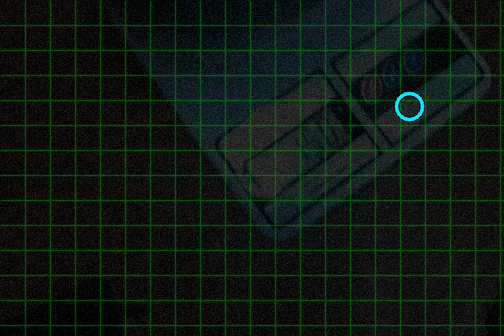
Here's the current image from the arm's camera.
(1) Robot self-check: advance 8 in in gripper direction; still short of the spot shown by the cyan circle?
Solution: No
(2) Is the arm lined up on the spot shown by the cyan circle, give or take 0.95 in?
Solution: No
